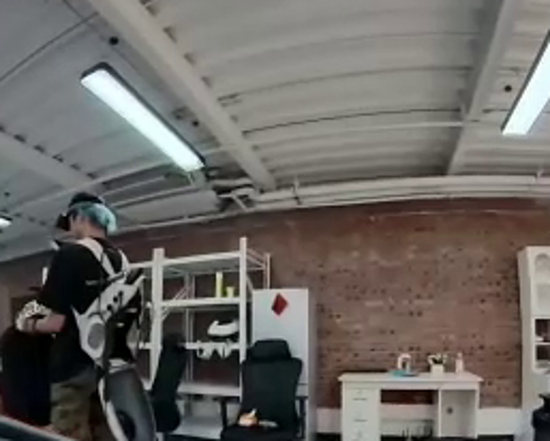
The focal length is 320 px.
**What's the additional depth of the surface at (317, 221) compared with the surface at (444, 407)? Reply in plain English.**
The surface at (317, 221) is more remote from the camera than the surface at (444, 407) by 1.27 m.

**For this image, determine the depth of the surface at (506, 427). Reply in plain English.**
The distance from the camera to the surface at (506, 427) is 2.21 m.

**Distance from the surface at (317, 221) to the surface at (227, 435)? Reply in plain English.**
The surface at (227, 435) and the surface at (317, 221) are 2.42 m apart.

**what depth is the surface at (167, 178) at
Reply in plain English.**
Seen from the camera, the surface at (167, 178) lies at a depth of 3.52 m.

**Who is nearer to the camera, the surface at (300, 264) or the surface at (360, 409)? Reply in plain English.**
Measured from the camera, the closer of the surface at (300, 264) and the surface at (360, 409) is the surface at (360, 409).

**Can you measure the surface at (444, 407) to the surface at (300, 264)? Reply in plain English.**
The estimated distance from the surface at (300, 264) to the surface at (444, 407) is 2.07 m.

